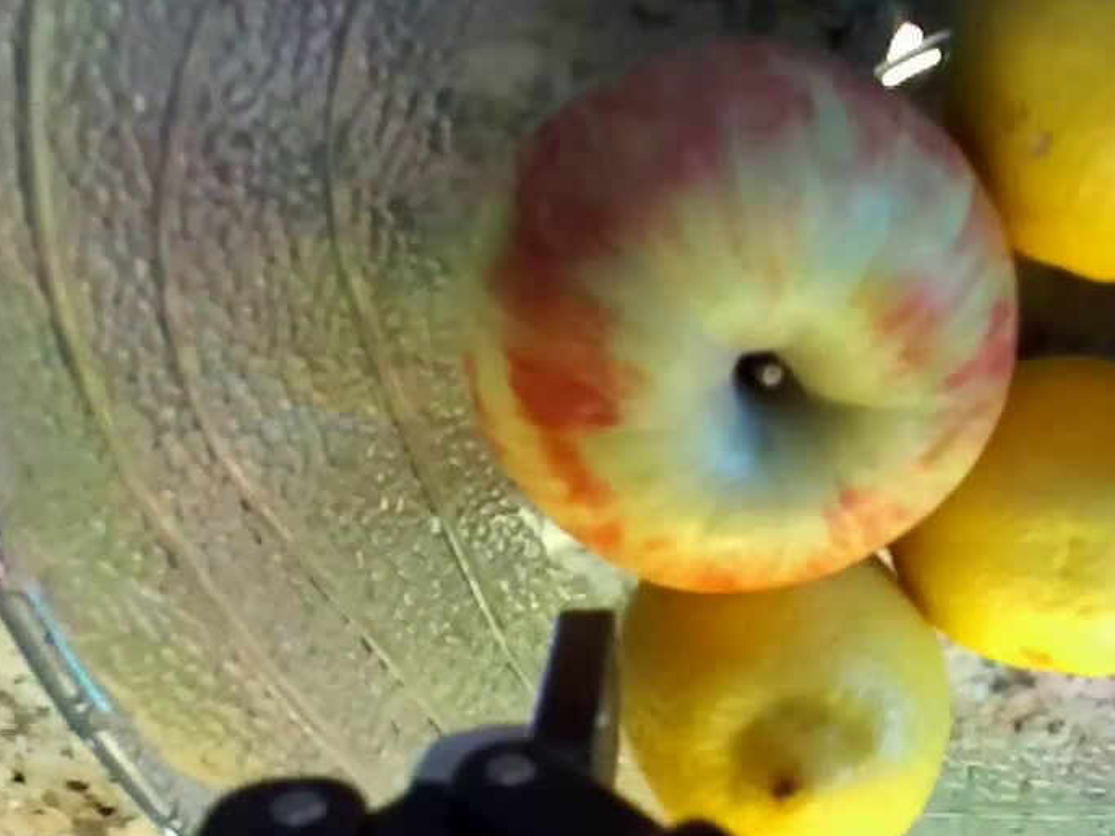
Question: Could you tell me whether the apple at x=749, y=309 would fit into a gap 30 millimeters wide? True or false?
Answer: false

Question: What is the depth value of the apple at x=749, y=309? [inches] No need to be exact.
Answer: 6

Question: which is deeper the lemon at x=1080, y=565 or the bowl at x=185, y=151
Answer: lemon

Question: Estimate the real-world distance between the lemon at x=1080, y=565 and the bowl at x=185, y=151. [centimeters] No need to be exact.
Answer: 15

